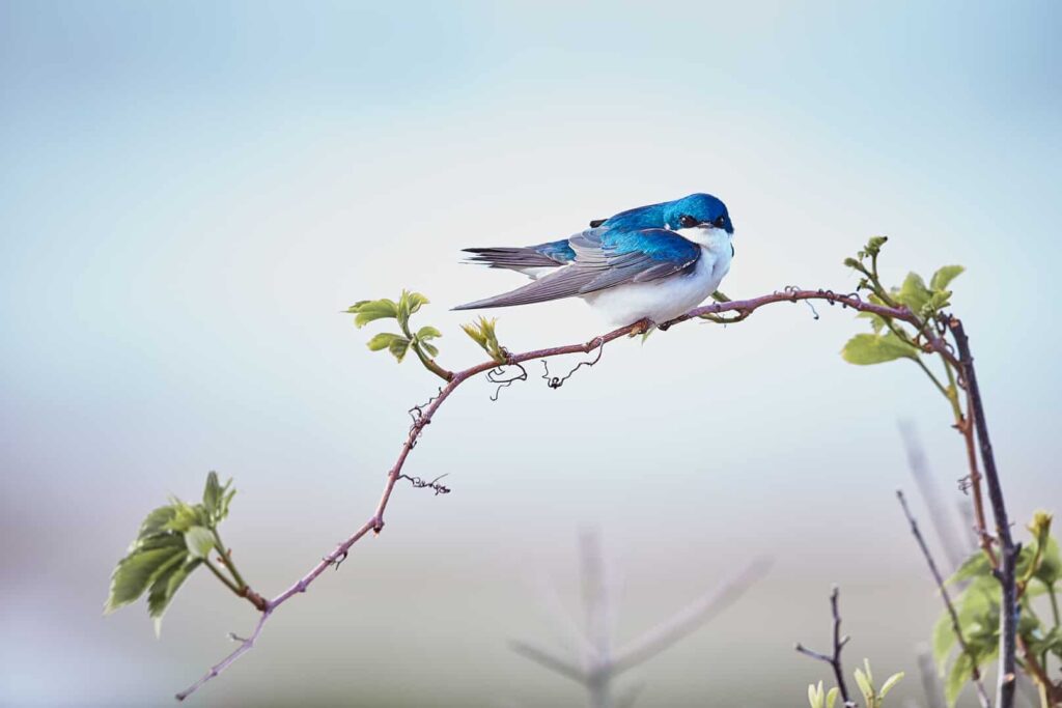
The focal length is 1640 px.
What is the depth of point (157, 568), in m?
0.517
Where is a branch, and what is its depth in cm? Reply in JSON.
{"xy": [528, 357], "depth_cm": 59.0}
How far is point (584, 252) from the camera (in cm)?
82.5
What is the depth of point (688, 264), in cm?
80.8
